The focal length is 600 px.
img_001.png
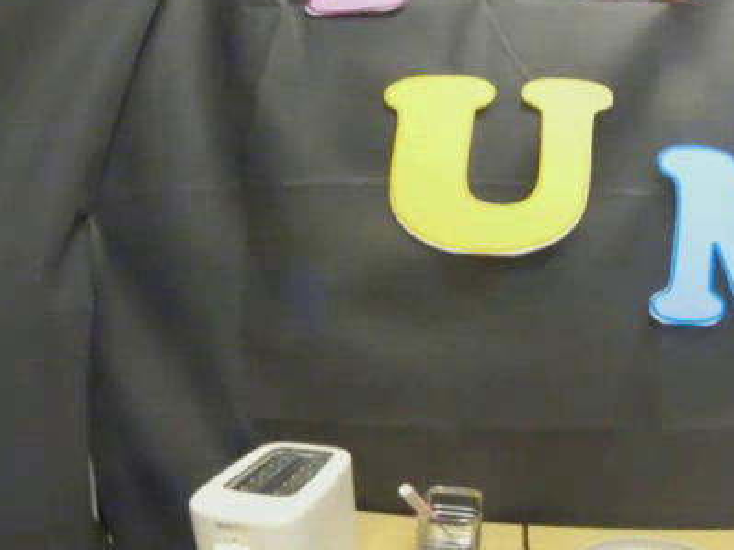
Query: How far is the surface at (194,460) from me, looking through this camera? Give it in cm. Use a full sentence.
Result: From where the picture was taken, the surface at (194,460) is about 98.5 cm away.
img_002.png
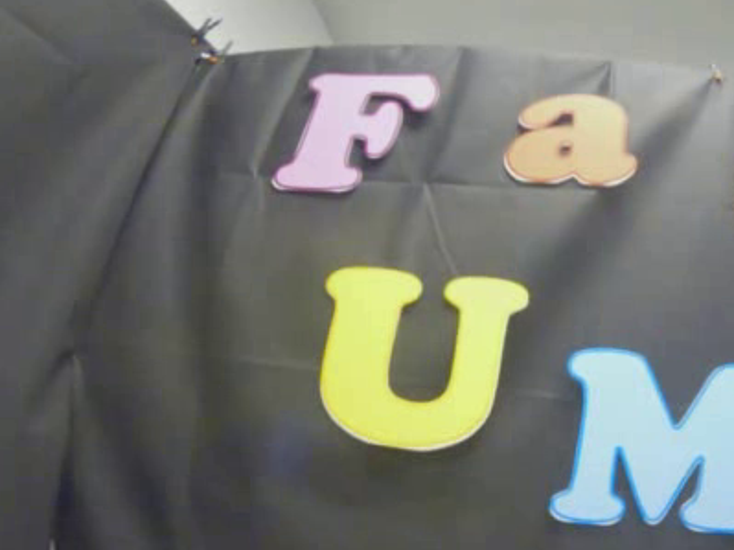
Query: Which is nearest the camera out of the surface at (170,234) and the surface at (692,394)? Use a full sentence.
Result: Of the two, the surface at (170,234) and the surface at (692,394), the one nearest the camera is the surface at (692,394).
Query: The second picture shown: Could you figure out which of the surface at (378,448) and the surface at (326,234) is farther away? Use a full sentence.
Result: For the surface at (378,448) versus the surface at (326,234), the deeper object is the surface at (326,234).
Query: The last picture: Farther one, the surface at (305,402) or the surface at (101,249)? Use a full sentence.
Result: Of the surface at (305,402) and the surface at (101,249), the more distant from the viewpoint is the surface at (101,249).
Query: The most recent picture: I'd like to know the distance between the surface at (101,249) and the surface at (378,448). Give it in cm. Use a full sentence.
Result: The surface at (378,448) lies at a distance from the surface at (101,249) of about 75.1 cm.
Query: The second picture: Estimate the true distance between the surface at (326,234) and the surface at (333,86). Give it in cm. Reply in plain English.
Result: Straight-line distance, the surface at (326,234) to the surface at (333,86): 38.2 cm.
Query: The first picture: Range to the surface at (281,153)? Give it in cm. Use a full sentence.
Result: The scene depth at the surface at (281,153) is 97.8 cm.
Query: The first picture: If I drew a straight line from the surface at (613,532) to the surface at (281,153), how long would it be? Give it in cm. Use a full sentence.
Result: The segment joining the surface at (613,532) and the surface at (281,153) has a length of 89.5 cm.
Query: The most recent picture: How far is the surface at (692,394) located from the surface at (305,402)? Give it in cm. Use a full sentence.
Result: The actual distance between the surface at (692,394) and the surface at (305,402) is close to 61.5 cm.
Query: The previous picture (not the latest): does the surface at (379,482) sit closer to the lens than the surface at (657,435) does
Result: No
